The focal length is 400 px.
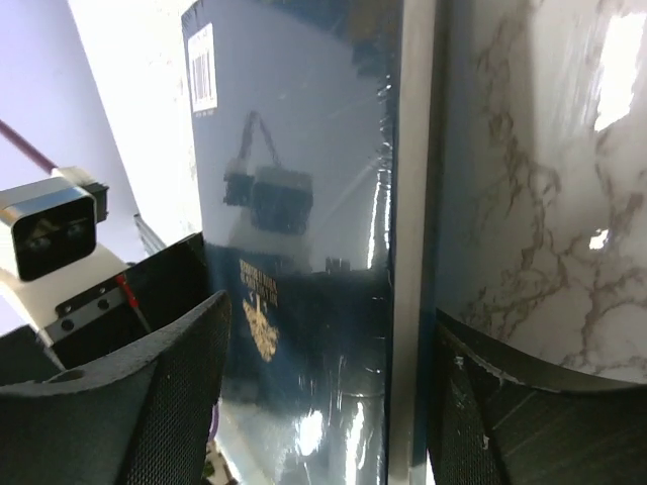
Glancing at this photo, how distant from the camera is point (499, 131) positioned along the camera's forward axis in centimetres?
8.9

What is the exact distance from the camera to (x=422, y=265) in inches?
3.88

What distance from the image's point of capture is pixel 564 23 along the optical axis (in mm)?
72

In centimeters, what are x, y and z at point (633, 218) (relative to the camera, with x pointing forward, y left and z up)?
(7.4, -5.9, 0.5)

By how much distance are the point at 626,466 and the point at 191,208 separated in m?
0.33

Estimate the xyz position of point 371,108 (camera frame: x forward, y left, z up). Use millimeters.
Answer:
(93, -12, 32)

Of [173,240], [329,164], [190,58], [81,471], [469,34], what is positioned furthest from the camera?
[173,240]

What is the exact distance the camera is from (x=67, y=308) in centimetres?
20.4

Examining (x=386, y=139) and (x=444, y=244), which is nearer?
(x=386, y=139)

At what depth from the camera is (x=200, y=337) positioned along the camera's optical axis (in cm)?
10.9

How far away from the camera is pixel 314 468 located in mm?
152

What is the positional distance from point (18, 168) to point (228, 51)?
2.092 feet

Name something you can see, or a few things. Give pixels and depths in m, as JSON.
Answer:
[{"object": "white barcode label", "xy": [203, 66], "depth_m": 0.178}]

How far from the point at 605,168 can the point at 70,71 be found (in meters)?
0.74

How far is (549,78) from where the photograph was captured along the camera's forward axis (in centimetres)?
7.7

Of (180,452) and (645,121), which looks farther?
(180,452)

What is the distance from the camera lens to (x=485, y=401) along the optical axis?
7.5 cm

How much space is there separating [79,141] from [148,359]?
0.70 metres
